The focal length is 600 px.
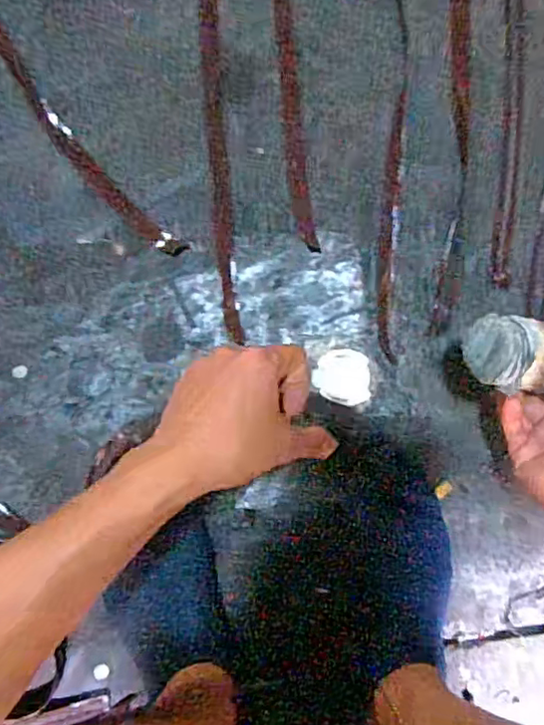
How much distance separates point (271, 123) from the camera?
1.791 feet

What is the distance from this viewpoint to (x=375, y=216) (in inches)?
21.16

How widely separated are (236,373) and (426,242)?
255 millimetres

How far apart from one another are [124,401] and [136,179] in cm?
19.4

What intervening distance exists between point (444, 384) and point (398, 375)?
0.145 feet

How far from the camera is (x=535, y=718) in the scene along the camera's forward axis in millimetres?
500

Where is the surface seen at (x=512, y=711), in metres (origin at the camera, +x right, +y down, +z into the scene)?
(0.221, 0.320, 0.508)

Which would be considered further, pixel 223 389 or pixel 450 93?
pixel 450 93

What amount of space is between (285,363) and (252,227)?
0.18m

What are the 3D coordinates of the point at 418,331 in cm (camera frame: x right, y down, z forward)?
(13.6, -2.8, 53.9)

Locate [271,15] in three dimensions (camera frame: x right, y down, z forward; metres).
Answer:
(0.003, -0.303, 0.551)

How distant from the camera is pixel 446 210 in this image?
1.764 ft

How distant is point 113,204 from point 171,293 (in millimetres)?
90

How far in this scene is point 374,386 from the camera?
1.784 ft

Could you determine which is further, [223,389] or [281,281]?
[281,281]

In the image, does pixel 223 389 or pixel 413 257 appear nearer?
pixel 223 389

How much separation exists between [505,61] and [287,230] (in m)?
0.25

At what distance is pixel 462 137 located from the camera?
21.19 inches

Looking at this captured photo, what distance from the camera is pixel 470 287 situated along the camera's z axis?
53.3 centimetres

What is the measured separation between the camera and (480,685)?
0.52m

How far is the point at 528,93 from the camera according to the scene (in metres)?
0.53
